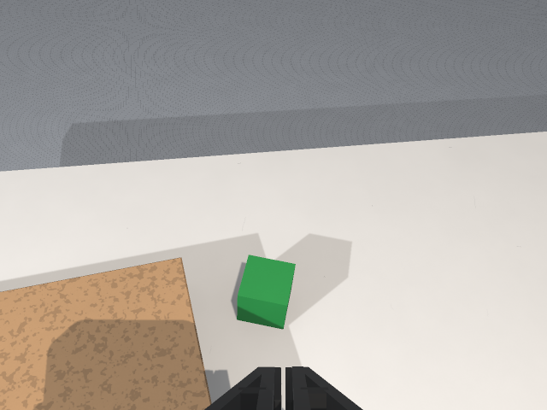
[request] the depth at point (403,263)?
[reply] 33.5 cm
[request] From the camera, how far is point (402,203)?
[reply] 36.8 cm
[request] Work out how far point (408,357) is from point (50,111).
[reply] 178.7 cm
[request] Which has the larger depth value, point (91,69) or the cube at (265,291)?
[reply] point (91,69)
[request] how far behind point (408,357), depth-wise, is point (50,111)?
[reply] 151.6 cm
